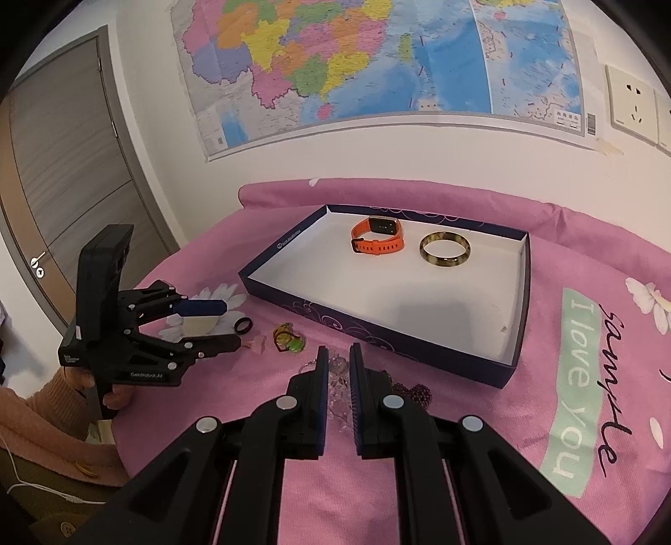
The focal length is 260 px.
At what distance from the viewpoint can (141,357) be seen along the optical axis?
145 mm

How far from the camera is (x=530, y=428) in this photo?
4.73 inches

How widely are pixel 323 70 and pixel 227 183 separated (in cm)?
49.2

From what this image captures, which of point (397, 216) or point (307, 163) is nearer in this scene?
point (397, 216)

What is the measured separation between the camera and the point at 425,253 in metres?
0.275

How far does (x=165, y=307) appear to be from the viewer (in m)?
0.219

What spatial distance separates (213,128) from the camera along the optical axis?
565 millimetres

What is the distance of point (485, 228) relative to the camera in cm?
26.3

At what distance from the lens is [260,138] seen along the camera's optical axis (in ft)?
1.637

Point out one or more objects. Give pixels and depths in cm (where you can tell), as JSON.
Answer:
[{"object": "clear crystal bracelet", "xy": [338, 384]}, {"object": "big colourful map", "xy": [377, 71], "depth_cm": 27.5}, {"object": "socket plate", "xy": [632, 105]}, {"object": "white wall", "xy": [377, 168], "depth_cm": 39.8}, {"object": "grey-brown door", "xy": [54, 168]}]

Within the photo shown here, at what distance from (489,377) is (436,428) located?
122mm

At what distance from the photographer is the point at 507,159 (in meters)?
0.259

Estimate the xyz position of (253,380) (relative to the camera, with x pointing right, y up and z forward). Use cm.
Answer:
(-7.5, -8.1, 21.3)

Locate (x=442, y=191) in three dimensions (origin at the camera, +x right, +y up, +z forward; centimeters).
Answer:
(15.6, 14.6, 33.8)

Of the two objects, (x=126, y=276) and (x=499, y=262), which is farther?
(x=126, y=276)

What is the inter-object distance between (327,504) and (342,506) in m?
0.010

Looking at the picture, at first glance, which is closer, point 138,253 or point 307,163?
point 307,163

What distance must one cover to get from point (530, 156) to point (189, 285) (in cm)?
53.9
